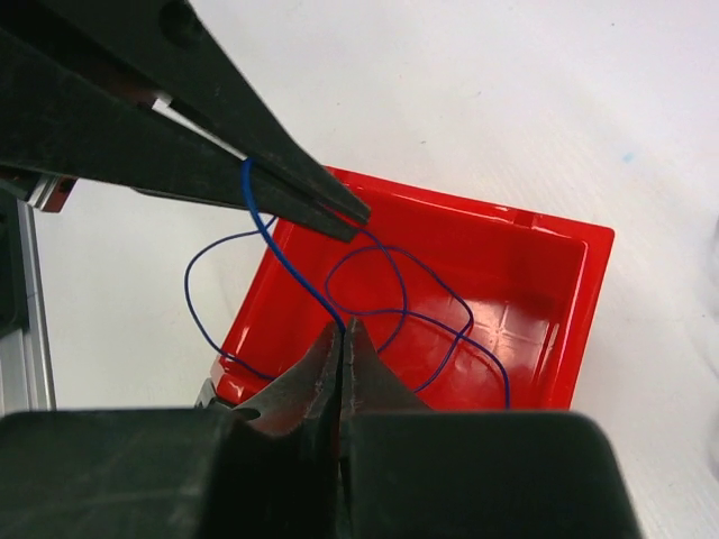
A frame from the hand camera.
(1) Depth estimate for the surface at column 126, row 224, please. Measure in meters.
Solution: 0.36 m
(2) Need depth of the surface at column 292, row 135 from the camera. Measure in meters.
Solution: 0.34 m
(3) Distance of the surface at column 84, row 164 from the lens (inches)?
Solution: 3 in
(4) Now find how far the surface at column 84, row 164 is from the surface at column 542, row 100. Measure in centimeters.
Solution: 28 cm
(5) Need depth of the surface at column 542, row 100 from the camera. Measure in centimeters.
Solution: 29 cm
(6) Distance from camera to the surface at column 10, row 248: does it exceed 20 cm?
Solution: yes
